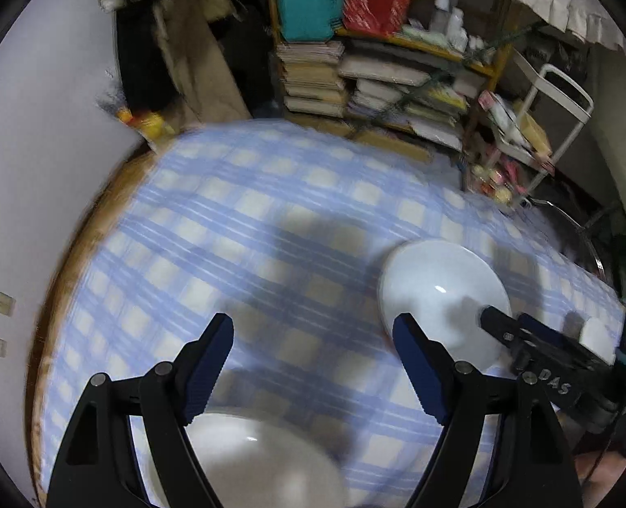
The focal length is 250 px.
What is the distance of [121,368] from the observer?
178 mm

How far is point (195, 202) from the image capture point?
0.25m

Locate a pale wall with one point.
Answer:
[52, 128]

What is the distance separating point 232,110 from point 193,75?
20.9cm

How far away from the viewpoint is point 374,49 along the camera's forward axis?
564mm

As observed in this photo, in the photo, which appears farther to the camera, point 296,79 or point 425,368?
point 296,79

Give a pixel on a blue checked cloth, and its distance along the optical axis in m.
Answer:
(244, 246), 0.233 m

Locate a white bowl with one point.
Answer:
[256,466]

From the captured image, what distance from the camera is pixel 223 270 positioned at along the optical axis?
0.22 meters

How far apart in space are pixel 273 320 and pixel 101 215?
37.2 centimetres

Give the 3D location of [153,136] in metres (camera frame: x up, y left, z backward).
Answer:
(0.445, 0.613, -0.742)

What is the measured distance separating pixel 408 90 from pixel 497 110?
29.0 centimetres

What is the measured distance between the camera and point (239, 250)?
0.761 feet

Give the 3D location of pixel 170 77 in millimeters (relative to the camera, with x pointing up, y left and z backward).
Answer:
(577, 470, -571)

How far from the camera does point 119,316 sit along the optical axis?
0.20 m

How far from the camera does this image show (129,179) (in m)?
0.32

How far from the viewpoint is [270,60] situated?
649 millimetres

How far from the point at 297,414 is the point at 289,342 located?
0.201 ft

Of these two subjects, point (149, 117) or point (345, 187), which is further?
point (149, 117)
